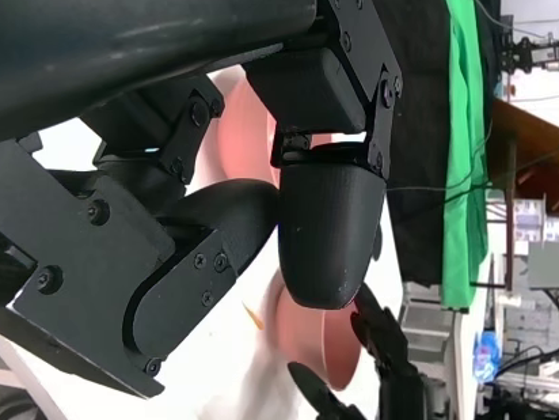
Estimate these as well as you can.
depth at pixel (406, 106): 941 millimetres
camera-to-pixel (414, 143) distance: 977 millimetres
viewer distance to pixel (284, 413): 501 millimetres
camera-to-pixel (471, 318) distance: 1386 millimetres
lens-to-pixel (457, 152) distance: 972 millimetres
